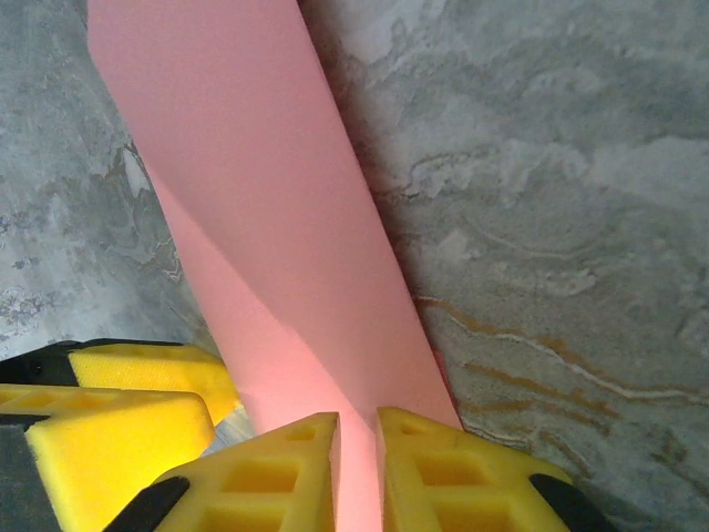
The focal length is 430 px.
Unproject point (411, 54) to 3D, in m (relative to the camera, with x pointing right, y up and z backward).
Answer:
(0.008, 0.030, -0.061)

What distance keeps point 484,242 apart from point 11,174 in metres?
0.529

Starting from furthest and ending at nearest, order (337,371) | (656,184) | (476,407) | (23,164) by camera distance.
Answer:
(23,164) > (337,371) > (476,407) > (656,184)

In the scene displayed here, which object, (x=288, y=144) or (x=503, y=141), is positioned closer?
(x=503, y=141)

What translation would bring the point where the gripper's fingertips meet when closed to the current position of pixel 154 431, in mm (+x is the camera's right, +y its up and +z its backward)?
(-52, -6, -15)

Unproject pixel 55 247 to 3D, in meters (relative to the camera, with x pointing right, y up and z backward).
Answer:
(-0.260, 0.016, -0.372)

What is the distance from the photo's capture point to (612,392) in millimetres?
55

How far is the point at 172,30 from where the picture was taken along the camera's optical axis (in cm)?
10.8

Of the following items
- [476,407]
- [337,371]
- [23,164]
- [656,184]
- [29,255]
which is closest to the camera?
[656,184]

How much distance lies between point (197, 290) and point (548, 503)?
0.125 meters

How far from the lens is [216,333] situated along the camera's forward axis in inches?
5.80

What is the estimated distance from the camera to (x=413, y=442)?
0.243ft

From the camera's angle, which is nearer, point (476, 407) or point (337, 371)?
point (476, 407)

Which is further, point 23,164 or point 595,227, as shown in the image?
point 23,164

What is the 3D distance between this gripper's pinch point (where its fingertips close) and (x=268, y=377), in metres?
0.045

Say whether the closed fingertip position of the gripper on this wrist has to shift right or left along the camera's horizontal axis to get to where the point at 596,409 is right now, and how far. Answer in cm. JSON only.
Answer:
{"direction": "right", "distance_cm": 3.1}

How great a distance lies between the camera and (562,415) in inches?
2.43

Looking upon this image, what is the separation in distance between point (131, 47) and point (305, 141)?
3.19 inches

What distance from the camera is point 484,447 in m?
0.072

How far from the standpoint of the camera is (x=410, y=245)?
0.073 metres

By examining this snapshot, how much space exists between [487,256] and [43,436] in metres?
0.101

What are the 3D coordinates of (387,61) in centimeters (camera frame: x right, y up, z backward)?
(0.5, 3.1, -6.4)

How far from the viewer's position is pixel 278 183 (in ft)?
0.311

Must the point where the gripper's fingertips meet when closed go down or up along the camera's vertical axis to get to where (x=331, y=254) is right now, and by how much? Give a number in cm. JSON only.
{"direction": "up", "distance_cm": 3.8}

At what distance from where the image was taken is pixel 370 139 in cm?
7.2

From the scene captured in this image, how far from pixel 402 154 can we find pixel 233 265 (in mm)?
72
